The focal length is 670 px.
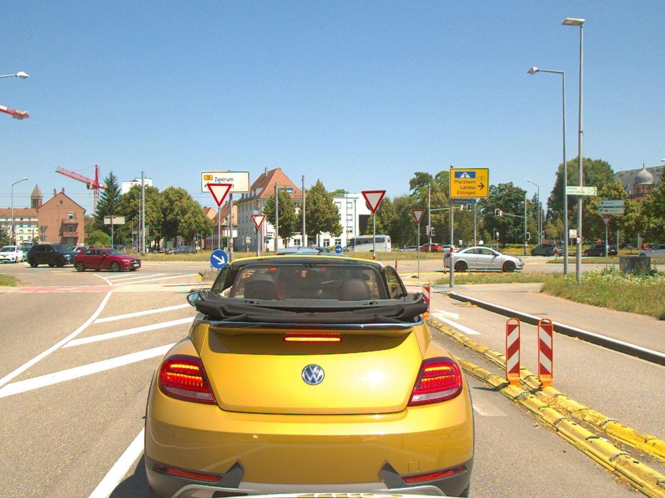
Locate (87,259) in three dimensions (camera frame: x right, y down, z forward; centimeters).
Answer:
(-1528, 60, 4146)

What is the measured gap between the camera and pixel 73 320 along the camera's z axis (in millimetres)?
14511

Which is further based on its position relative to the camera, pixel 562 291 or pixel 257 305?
pixel 562 291

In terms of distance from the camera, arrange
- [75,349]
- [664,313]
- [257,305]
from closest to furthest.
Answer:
1. [257,305]
2. [75,349]
3. [664,313]

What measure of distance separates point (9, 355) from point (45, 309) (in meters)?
8.32

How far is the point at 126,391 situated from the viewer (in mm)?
7027

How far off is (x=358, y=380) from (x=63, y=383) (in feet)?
17.4

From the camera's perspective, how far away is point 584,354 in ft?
32.9

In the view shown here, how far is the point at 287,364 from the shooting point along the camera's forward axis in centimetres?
333

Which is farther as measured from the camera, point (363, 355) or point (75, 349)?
point (75, 349)

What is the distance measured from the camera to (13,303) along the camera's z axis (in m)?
19.9

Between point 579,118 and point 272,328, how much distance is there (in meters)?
19.9

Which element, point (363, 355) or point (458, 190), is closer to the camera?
point (363, 355)

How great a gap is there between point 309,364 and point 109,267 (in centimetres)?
3987

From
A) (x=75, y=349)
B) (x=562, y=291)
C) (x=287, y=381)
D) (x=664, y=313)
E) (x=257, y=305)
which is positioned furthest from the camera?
(x=562, y=291)

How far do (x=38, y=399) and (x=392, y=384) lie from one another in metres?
4.81

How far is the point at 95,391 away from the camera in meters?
6.99

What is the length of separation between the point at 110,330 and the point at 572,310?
9932mm

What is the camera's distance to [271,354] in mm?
3399

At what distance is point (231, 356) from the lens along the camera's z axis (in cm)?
342

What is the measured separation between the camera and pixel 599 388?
761cm

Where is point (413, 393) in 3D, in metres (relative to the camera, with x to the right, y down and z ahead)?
(0.39, 0.67, 3.27)

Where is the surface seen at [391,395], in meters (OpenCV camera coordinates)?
(0.29, 0.68, 3.27)
